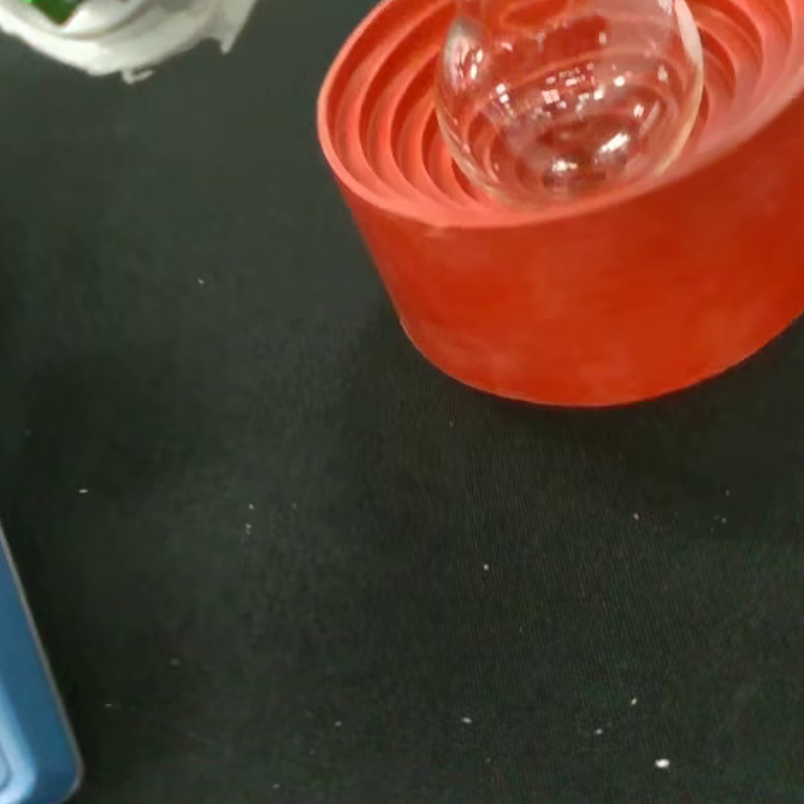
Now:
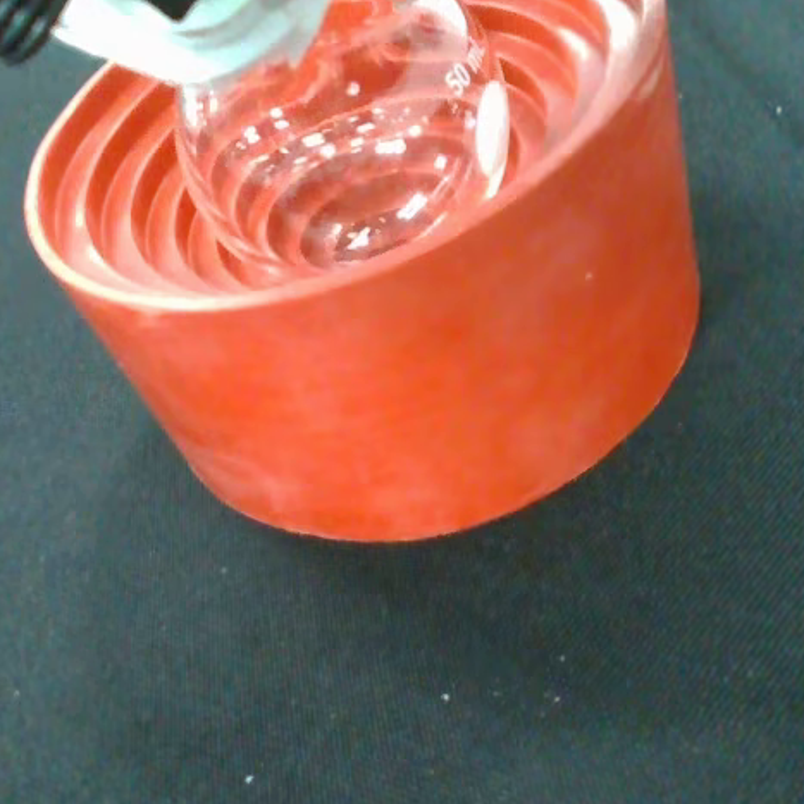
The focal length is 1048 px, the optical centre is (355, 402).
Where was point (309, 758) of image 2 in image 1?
[530, 555]
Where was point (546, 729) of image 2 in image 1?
[714, 540]
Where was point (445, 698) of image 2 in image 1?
[635, 517]
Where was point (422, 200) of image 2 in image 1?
[622, 138]
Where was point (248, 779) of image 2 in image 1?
[485, 566]
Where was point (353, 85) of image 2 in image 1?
[576, 40]
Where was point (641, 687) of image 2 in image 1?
[787, 514]
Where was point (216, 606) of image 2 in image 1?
[447, 450]
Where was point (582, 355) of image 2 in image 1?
[757, 267]
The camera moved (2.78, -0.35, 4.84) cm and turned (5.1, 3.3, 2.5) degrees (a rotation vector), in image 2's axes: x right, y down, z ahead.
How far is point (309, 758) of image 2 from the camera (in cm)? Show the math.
Match in image 1: (530, 555)
Lens distortion: small
With the camera's turn undone = (530, 555) rotated by (-5.1, -3.3, -2.5) degrees = (479, 644)
Disparity in x = 479 - 309 = 170 px
Pixels from centre = 479 - 355 = 124 px
Depth = (focal length * move right - pixels from centre * move ahead) / disparity = (1048 * 2.78 - 124 * 4.84) / 170 = (2913.44 - 600.16) / 170 = 2313.28 / 170 = 13.6 cm
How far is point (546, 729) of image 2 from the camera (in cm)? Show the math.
Match in image 1: (714, 540)
Lens distortion: small
With the camera's turn undone = (714, 540) rotated by (-5.1, -3.3, -2.5) degrees = (660, 618)
Disparity in x = 660 - 546 = 114 px
Pixels from centre = 660 - 355 = 305 px
Depth = (focal length * move right - pixels from centre * move ahead) / disparity = (1048 * 2.78 - 305 * 4.84) / 114 = (2913.44 - 1476.2) / 114 = 1437.24 / 114 = 12.6 cm
